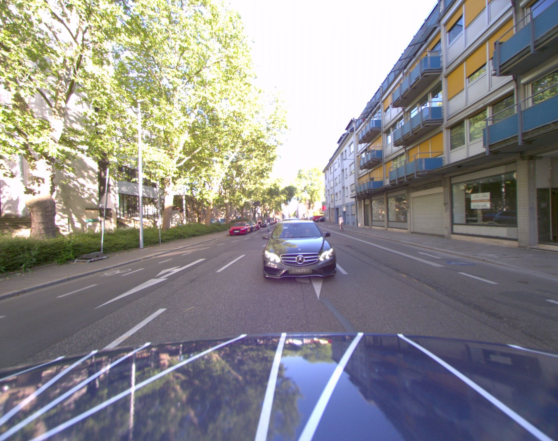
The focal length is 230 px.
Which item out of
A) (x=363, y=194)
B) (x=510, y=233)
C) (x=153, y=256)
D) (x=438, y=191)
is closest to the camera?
(x=510, y=233)

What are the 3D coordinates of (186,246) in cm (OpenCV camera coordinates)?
(-622, 177, 1546)

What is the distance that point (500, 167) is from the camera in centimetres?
902

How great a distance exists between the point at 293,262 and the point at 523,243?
919 cm

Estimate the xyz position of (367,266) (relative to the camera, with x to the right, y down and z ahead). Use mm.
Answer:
(2974, 1537, 7527)

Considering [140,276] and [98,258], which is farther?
[98,258]

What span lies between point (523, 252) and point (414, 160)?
8980 millimetres

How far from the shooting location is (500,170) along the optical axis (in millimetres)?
9058

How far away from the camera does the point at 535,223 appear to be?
25.8 feet

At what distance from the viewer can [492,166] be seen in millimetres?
9268

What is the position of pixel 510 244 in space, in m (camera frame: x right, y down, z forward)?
(9.21, 0.94, 8.77)

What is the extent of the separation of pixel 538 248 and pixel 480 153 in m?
4.57

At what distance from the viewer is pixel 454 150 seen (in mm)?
11591

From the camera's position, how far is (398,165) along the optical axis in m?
14.7

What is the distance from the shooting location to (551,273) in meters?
5.79

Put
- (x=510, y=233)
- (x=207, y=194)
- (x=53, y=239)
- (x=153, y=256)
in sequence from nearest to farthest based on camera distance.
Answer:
(x=510, y=233), (x=53, y=239), (x=153, y=256), (x=207, y=194)

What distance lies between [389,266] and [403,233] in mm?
11403

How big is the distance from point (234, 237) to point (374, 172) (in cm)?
1543

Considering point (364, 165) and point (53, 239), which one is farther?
point (364, 165)

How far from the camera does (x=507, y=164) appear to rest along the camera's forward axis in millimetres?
8651

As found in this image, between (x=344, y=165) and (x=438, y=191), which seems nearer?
(x=438, y=191)

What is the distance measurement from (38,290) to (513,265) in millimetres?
13708

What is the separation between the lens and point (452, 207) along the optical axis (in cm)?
1181
